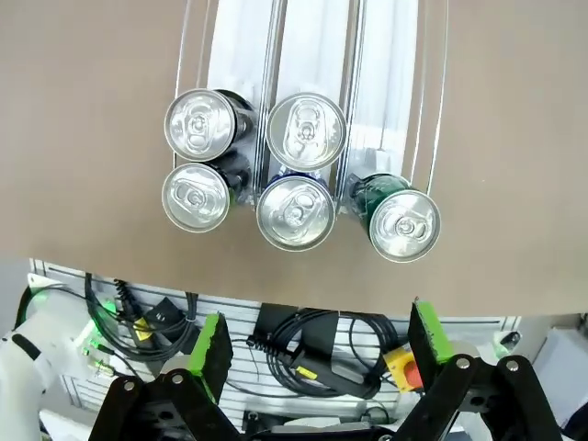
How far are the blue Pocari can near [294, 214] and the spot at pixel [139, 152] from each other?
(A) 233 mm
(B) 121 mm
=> A
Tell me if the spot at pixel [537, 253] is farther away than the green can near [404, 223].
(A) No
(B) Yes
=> B
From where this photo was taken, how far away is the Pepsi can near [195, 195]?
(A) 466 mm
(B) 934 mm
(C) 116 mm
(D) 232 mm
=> D
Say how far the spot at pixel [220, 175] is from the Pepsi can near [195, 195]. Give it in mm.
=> 24 mm
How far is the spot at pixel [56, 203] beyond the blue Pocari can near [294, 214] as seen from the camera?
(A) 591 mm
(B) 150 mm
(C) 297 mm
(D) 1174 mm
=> B
